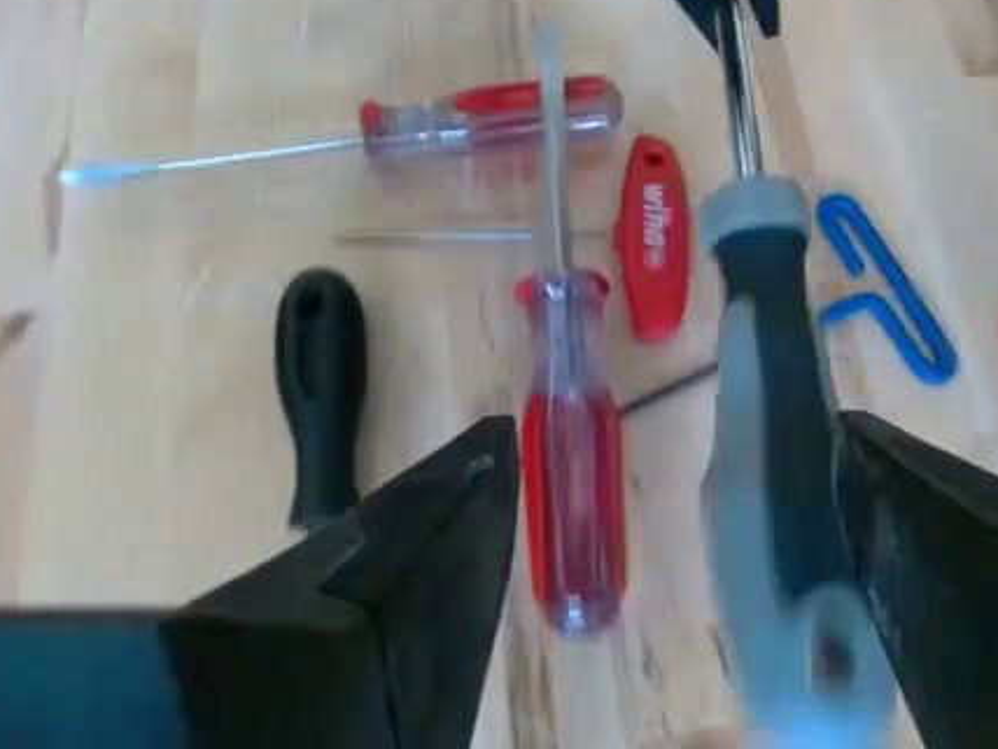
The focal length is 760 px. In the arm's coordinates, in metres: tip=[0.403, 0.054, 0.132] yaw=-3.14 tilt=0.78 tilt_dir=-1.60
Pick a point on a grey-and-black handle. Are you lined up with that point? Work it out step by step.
Grey-and-black handle: at (777, 423)
Going straight down, the gripper lands at: (626, 558)
Gap right in the image ≈ 0.017 m
Gap up in the image ≈ 0.007 m
Image right, in the arm's axes = (cos(yaw), sin(yaw)) = (cos(-3.14), sin(-3.14)) = (-1.000, -0.002)
Image up, in the arm's axes = (-sin(yaw), cos(yaw)) = (0.002, -1.000)
Move = gap right · image right + gap up · image up = 0.017 · (-1.000, -0.002) + 0.007 · (0.002, -1.000) = (-0.017, -0.007) m
New position = tip + move = (0.403, 0.054) + (-0.017, -0.007) = (0.386, 0.047) m
Distance to move = √((-0.017)² + (-0.007)²) = 0.018 m
Lined up (within 0.02 m)? 0.018 < 0.02, so yes
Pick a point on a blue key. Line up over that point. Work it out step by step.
Blue key: at (884, 281)
Going straight down, the gripper lands at: (626, 558)
Gap right in the image ≈ 0.095 m
Gap up in the image ≈ 0.100 m
Image right, in the arm's axes = (cos(yaw), sin(yaw)) = (cos(-3.14), sin(-3.14)) = (-1.000, -0.002)
Image up, in the arm's axes = (-sin(yaw), cos(yaw)) = (0.002, -1.000)
Move = gap right · image right + gap up · image up = 0.095 · (-1.000, -0.002) + 0.100 · (0.002, -1.000) = (-0.095, -0.100) m
New position = tip + move = (0.403, 0.054) + (-0.095, -0.100) = (0.308, -0.046) m
Distance to move = √((-0.095)² + (-0.100)²) = 0.138 m
Lined up before moving (within 0.02 m)? 0.138 ≥ 0.02, so no
